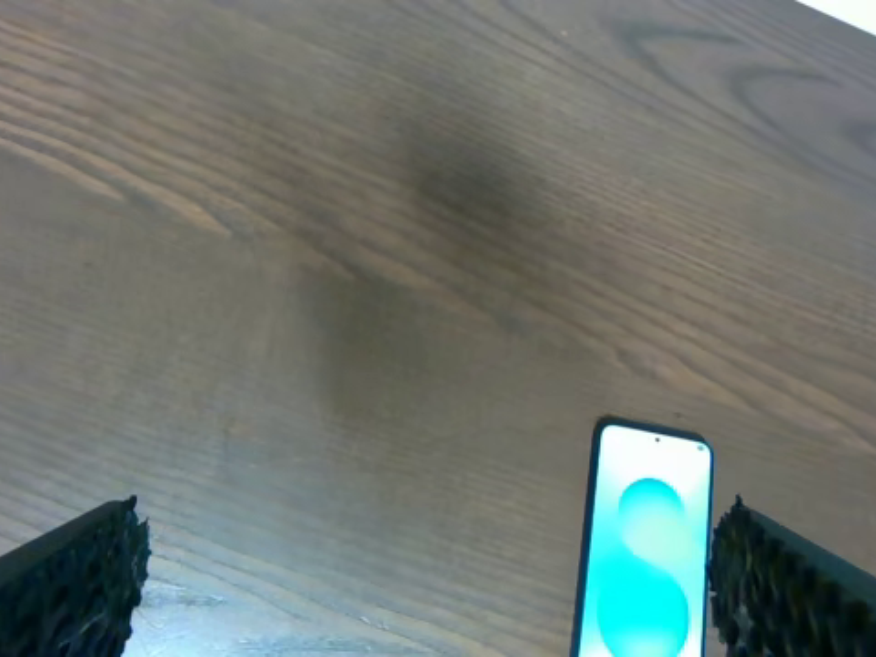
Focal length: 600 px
Q: Based on the wrist camera image, which vertical direction must the end effector shift to point directly at the phone at (x=641, y=601)?
Answer: Down
Looking down the gripper's axis, how far ahead of the tips is the phone at (x=641, y=601) (m)?
Answer: 0.16 m
Which way is the phone at (x=641, y=601) from the fingertips, left or right, and how far (m)?
Answer: Right: 0.12 m
